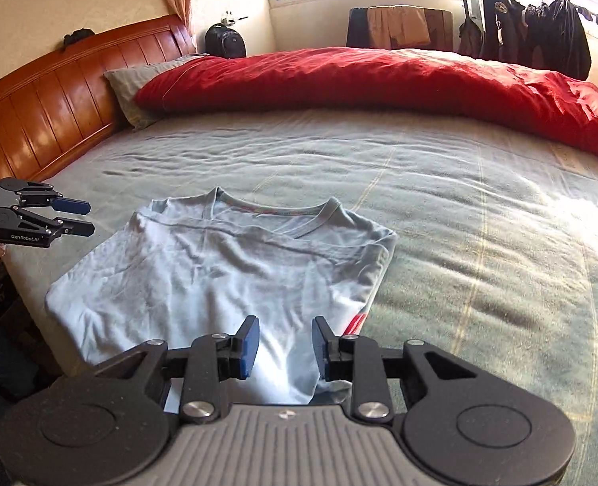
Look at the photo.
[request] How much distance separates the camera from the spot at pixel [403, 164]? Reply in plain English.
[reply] The distance between the lens and the spot at pixel [403, 164] is 44.8 centimetres.
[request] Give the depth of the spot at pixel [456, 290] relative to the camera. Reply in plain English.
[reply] The range from the camera to the spot at pixel [456, 290] is 24.4 centimetres.
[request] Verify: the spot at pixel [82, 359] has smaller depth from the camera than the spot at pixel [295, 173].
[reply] Yes
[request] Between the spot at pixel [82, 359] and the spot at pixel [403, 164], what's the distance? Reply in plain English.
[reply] The spot at pixel [403, 164] lies at a distance from the spot at pixel [82, 359] of about 52.1 centimetres.
